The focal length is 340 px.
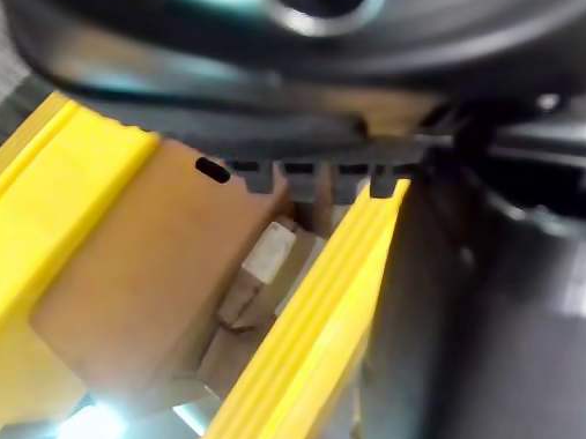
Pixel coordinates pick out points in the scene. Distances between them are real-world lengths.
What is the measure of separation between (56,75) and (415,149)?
59 mm

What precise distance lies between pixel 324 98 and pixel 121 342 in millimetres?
649

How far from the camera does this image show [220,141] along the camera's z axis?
0.07 metres

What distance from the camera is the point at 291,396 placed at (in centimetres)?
30.2

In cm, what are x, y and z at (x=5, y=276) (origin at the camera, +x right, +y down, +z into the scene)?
(-47.3, 9.5, 61.6)

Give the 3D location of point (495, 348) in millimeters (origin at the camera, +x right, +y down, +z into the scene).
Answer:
(25, 16, 40)

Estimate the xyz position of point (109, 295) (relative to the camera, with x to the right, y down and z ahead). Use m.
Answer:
(-0.313, 0.131, 0.626)

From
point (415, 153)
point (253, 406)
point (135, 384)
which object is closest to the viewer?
point (415, 153)

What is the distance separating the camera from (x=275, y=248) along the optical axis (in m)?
0.57

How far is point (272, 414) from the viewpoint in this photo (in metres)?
0.30

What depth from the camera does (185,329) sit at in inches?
21.69

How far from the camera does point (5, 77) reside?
67.6 cm

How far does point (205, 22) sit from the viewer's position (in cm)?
4.3

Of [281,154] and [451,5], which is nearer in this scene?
[451,5]

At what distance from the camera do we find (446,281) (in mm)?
47

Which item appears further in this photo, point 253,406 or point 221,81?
point 253,406

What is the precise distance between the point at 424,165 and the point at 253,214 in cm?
51.0

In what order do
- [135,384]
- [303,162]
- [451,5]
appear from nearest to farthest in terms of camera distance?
1. [451,5]
2. [303,162]
3. [135,384]

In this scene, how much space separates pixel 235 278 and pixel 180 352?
0.14 m

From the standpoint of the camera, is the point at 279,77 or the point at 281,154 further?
the point at 281,154

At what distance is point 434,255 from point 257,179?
75 millimetres

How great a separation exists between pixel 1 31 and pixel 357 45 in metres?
0.84

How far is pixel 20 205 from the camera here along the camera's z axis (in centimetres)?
57.9
